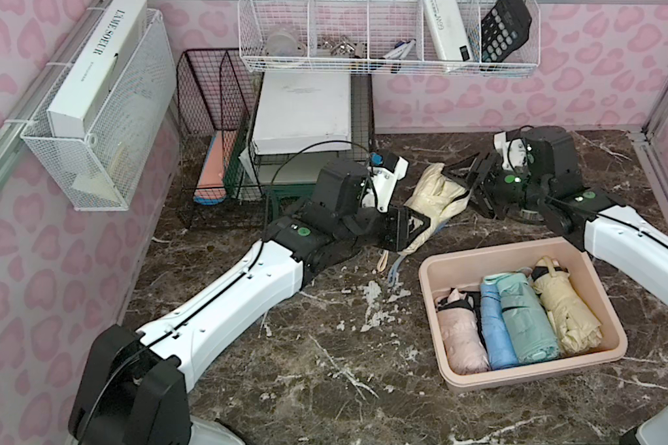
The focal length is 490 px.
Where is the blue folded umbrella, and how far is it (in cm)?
(501, 354), 79.3 cm
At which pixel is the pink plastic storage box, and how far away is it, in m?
(510, 310), 0.821 m
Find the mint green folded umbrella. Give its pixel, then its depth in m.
(531, 336), 0.768 m
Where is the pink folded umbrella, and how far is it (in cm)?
(466, 342), 81.6 cm
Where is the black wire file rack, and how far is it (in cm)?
(233, 167), 107.6 cm
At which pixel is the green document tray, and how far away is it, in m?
(300, 172), 0.626 m
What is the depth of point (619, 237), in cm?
57.3
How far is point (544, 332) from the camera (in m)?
0.774
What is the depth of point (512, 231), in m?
1.045
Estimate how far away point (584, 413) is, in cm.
81.5
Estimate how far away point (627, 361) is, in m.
0.868
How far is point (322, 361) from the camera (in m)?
0.873
